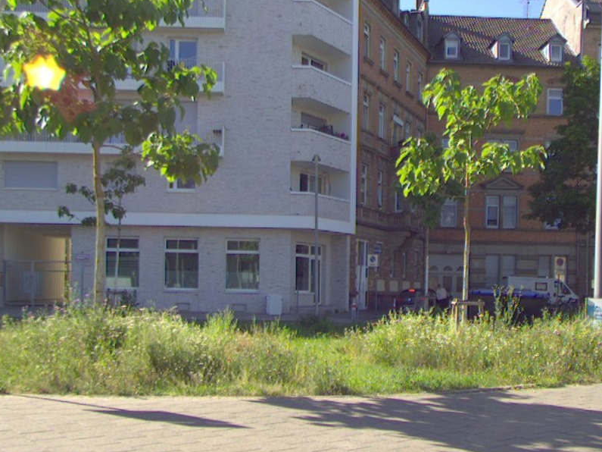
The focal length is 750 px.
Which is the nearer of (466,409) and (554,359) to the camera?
(466,409)

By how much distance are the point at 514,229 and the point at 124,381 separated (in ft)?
143

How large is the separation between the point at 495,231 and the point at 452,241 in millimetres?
2912

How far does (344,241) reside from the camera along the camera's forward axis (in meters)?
37.6

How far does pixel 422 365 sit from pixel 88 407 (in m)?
5.60

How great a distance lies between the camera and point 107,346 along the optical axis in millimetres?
10838

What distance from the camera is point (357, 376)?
10.8 meters

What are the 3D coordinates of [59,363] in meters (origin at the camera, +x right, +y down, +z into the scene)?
(-3.09, 1.70, 9.61)

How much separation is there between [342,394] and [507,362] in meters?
3.78

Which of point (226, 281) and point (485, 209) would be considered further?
point (485, 209)

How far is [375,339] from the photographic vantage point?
13.3 metres

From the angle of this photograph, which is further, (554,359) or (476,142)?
(476,142)

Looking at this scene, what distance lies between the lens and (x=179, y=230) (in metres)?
34.8

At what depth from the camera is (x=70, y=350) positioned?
9.62m

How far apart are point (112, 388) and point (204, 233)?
85.9 ft

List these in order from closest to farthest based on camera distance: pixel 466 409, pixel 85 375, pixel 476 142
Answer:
pixel 466 409 → pixel 85 375 → pixel 476 142

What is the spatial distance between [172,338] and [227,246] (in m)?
24.2

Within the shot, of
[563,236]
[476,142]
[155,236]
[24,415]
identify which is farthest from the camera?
[563,236]

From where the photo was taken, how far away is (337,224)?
36.0 meters

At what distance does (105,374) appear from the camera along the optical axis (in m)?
9.56

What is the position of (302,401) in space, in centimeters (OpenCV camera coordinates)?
(2, 189, 831)

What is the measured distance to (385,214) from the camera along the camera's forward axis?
138 ft

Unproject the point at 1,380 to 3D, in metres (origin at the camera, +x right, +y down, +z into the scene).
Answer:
(-3.71, 1.84, 9.27)
